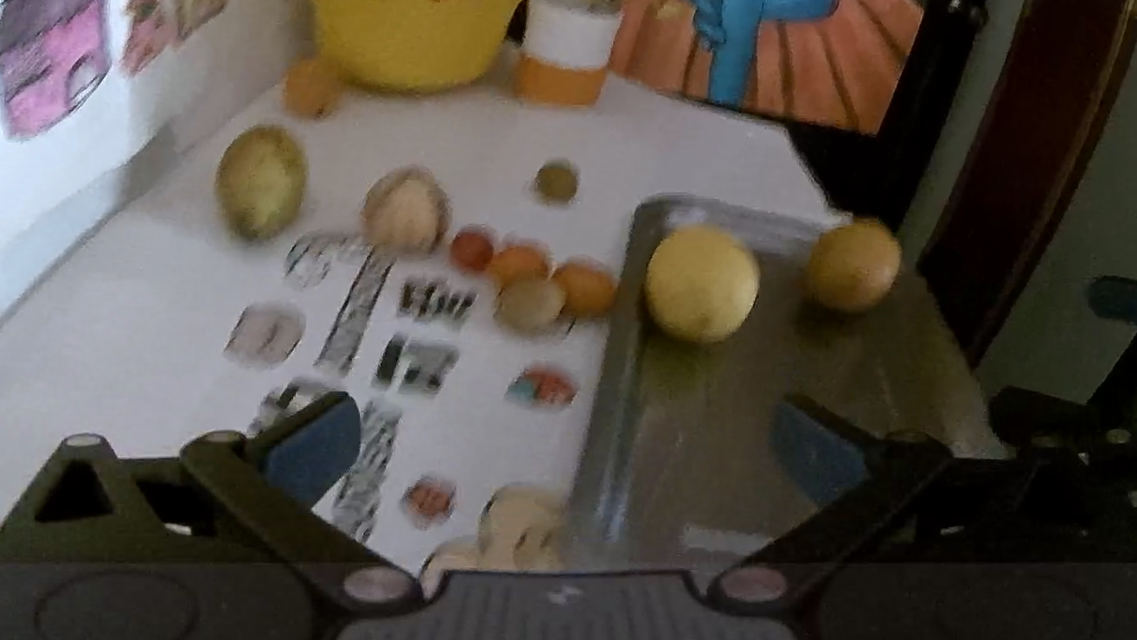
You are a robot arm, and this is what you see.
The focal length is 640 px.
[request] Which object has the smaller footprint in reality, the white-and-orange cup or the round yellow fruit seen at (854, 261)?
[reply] the round yellow fruit
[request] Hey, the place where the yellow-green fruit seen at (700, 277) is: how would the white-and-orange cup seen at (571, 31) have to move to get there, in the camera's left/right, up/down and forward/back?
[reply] right 6.0 centimeters, down 19.3 centimeters, back 21.4 centimeters
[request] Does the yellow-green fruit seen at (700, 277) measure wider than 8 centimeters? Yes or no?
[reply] no
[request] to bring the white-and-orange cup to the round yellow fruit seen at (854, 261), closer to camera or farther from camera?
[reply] closer
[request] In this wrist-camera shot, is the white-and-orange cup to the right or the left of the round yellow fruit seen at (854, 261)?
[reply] left
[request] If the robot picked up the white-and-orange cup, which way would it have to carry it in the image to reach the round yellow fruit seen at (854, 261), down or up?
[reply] down
